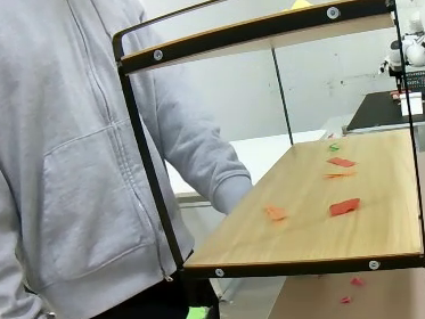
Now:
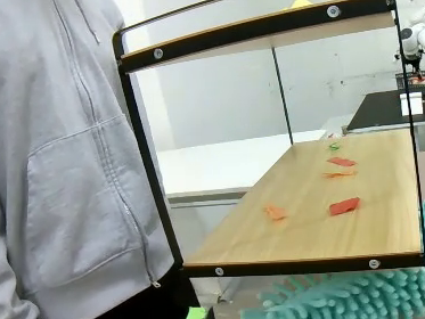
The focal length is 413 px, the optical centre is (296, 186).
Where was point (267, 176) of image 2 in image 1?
[267, 176]
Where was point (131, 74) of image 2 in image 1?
[131, 76]
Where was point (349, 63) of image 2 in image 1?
[349, 63]
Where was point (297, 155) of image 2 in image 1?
[298, 155]
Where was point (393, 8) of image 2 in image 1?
[393, 9]
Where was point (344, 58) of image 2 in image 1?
[344, 58]
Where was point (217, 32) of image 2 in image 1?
[217, 33]
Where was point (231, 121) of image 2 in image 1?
[231, 121]
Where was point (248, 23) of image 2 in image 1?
[249, 24]
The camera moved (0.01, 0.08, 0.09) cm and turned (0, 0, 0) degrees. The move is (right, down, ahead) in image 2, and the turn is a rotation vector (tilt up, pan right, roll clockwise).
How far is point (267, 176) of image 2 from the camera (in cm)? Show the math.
Match in image 1: (267, 176)
Lens distortion: small
Corrected for the turn = (267, 176) rotated by (0, 0, 0) degrees = (267, 176)
Shift in x = 267 − 267 = 0 px, too small to triangulate
Depth ≈ 53.9 cm
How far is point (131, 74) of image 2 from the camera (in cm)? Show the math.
Match in image 1: (131, 76)
Lens distortion: too large to triangulate
Depth ≈ 29.1 cm
